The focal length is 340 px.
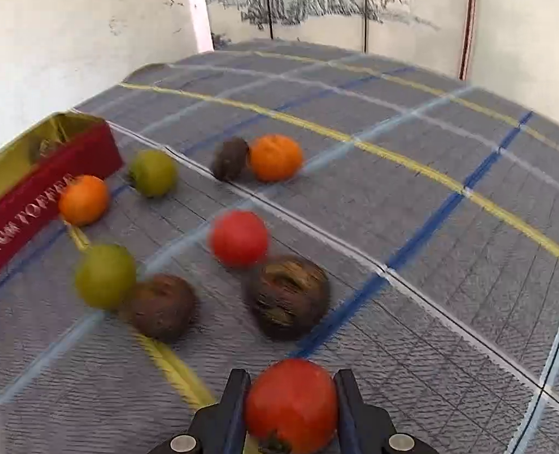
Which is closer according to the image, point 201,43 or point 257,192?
point 257,192

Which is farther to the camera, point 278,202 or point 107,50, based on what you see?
point 107,50

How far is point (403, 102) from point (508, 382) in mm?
326

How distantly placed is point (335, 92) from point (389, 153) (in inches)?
6.14

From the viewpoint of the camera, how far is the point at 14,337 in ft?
0.513

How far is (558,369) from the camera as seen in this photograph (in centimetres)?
11.4

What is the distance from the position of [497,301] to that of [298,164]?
0.155 m

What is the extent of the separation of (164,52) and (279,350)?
6.260ft

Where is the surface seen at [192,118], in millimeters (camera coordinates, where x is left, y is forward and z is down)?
(96, 356, -124)

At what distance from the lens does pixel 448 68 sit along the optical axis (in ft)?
2.474

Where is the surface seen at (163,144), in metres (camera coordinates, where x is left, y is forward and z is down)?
(0.113, 0.313, -0.085)

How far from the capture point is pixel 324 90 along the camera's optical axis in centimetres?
38.7

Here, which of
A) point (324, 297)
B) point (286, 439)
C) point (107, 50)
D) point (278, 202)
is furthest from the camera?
point (107, 50)

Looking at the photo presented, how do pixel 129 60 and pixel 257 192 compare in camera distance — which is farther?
pixel 129 60

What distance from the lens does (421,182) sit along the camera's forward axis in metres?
0.231

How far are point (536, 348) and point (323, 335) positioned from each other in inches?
4.44

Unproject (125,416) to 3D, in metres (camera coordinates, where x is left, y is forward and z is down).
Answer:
(0.070, 0.119, 0.079)

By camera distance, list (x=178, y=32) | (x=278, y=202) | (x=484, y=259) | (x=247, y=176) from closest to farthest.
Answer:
(x=484, y=259), (x=278, y=202), (x=247, y=176), (x=178, y=32)

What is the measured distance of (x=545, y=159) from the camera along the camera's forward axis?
0.268 meters

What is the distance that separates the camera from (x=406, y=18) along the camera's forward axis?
818 millimetres

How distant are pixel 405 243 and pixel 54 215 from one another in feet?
0.899

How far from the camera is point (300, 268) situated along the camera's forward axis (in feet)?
0.474

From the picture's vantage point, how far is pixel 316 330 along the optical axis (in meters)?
0.146
